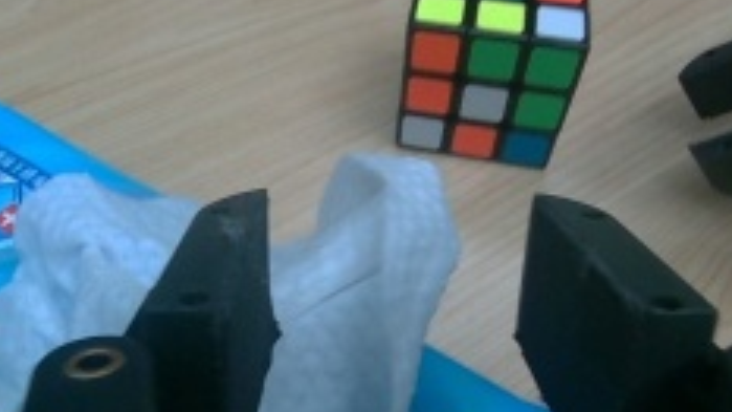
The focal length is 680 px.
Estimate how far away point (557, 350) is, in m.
0.09
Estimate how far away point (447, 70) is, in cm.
22.1
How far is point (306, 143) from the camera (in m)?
0.26
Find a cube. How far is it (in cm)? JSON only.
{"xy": [501, 14], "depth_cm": 21.2}
